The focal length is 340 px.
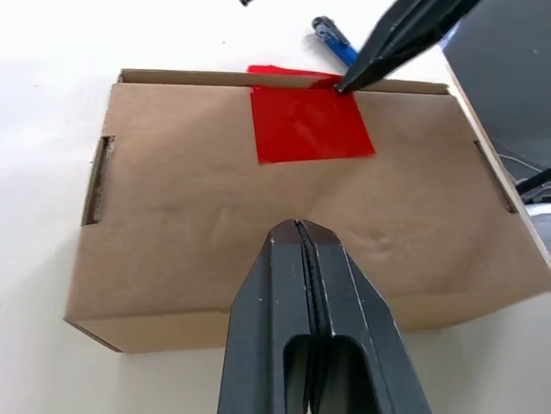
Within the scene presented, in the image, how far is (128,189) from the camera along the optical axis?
105 millimetres

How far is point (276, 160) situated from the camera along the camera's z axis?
0.118m

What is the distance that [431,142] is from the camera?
132mm

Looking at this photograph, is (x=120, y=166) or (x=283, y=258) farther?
(x=120, y=166)

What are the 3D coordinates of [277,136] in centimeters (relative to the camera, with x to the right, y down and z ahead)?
(0.1, -2.6, 12.3)

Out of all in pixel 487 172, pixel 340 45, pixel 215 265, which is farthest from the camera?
pixel 340 45

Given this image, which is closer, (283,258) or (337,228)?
(283,258)

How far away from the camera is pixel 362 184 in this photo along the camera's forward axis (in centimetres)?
11.7

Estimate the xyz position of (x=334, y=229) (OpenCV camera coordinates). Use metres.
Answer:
(0.019, 0.007, 0.107)

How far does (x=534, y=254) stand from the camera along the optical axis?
0.112 meters

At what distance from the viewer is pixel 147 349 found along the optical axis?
0.126 meters

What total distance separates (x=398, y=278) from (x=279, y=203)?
1.69 inches

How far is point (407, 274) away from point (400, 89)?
85 mm

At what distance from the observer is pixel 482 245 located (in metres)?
0.111

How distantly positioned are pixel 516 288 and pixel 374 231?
48 millimetres

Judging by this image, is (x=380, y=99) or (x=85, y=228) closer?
(x=85, y=228)

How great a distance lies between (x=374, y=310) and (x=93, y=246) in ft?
0.255

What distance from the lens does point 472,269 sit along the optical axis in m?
0.105

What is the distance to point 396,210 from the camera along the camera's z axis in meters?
0.113

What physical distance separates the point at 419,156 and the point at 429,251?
0.130 feet

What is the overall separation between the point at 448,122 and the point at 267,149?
78 mm

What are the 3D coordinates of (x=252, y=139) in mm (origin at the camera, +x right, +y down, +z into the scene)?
(-8, -25, 121)

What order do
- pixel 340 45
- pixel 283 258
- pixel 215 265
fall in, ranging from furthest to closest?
pixel 340 45 > pixel 215 265 > pixel 283 258
